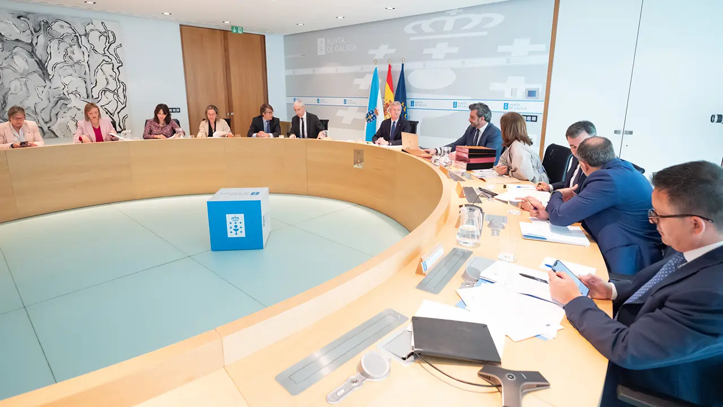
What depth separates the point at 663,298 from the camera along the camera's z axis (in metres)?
1.08

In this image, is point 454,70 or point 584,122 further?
point 454,70

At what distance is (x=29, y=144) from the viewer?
13.6ft

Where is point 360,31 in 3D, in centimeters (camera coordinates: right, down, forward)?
(-2, -333, 745)

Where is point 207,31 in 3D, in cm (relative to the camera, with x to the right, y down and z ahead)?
(-313, -349, 780)

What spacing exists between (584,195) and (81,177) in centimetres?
505

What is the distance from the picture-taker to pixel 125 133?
4.52 metres

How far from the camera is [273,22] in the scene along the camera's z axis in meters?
7.31

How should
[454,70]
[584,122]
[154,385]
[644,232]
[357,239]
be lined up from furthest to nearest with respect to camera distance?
[454,70] → [357,239] → [584,122] → [644,232] → [154,385]

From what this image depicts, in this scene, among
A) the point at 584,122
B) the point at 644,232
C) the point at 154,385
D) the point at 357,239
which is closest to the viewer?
the point at 154,385

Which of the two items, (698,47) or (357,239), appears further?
(698,47)

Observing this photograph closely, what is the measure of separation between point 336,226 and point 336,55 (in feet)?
16.9

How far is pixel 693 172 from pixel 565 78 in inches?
190

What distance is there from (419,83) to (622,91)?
10.0ft

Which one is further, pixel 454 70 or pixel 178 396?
pixel 454 70

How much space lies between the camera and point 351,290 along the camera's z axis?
1272 millimetres

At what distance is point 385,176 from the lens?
432 centimetres

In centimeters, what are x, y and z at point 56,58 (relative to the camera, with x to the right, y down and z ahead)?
(-484, -230, 609)

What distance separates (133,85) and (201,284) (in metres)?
5.79

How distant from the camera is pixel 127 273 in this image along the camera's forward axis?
2965 mm

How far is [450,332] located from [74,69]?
7.61m

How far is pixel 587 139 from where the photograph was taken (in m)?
2.24

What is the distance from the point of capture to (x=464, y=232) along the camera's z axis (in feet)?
6.04
